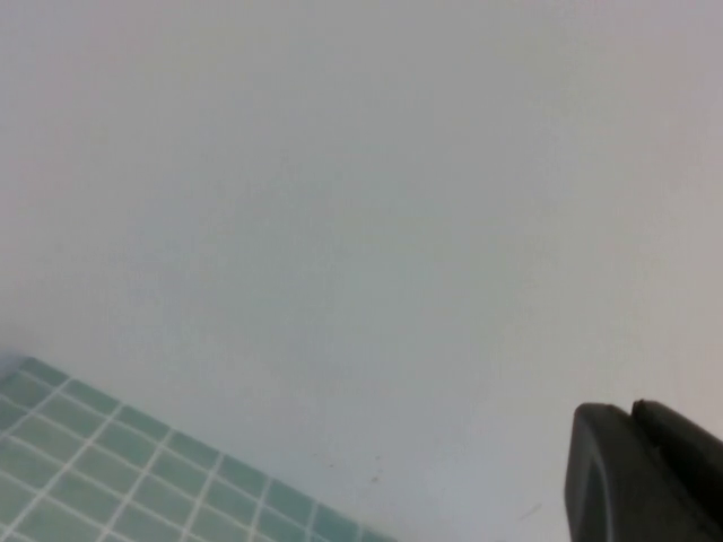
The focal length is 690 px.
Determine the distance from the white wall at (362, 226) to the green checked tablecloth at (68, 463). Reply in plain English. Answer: The white wall at (362, 226) and the green checked tablecloth at (68, 463) sit about 29.4 cm from each other.
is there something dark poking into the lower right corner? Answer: Yes, there's something dark in the lower right corner.
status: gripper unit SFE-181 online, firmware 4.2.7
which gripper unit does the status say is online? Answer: SFE-181
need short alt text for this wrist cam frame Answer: A plain pale surface fills most of the view, above a green grid-patterned area, with a dark gripper part at the edge.
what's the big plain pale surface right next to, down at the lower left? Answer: a green surface with white grid lines
